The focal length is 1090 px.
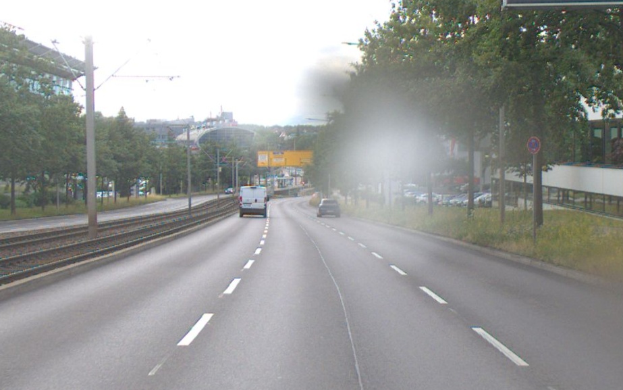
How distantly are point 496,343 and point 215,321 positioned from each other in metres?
3.66

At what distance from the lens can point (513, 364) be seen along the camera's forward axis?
9.99 m

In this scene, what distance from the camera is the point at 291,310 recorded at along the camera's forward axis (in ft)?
47.7

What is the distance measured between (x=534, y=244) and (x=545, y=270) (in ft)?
7.90

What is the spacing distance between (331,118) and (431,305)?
64124 mm

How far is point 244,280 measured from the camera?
1960 cm

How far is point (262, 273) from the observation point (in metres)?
21.5

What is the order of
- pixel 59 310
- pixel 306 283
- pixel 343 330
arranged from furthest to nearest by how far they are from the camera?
pixel 306 283
pixel 59 310
pixel 343 330

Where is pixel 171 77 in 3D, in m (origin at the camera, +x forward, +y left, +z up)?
(42.41, 5.44, 4.34)

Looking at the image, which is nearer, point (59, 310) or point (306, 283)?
point (59, 310)

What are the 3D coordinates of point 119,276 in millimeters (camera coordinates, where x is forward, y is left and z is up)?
(19728, 3439, -1391)

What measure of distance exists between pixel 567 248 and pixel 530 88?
9235 mm

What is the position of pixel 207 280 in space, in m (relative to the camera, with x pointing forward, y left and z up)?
(19.29, 1.83, -1.43)

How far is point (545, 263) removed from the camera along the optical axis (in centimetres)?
2406

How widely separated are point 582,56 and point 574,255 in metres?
6.68

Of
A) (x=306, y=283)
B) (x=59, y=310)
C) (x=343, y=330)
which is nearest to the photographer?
(x=343, y=330)

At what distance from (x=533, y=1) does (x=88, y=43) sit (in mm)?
25366

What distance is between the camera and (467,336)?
39.9 ft

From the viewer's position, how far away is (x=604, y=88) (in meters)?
31.7

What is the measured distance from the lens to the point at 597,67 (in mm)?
27293

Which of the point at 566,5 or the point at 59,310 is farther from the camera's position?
the point at 566,5

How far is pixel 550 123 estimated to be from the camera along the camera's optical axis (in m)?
34.5
